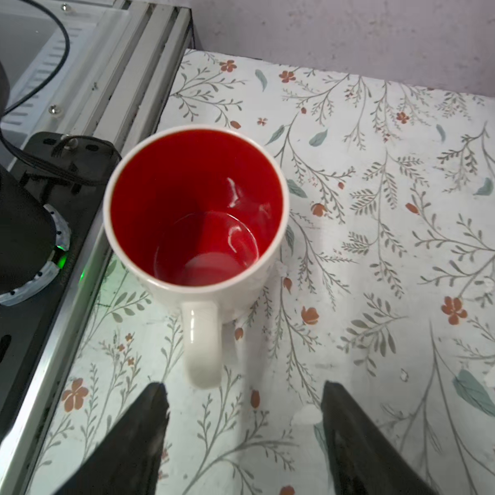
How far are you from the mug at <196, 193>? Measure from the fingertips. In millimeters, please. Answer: 124
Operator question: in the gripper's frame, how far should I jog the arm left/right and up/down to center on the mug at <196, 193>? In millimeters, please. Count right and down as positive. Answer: -30, -31
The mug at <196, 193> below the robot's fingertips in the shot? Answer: no
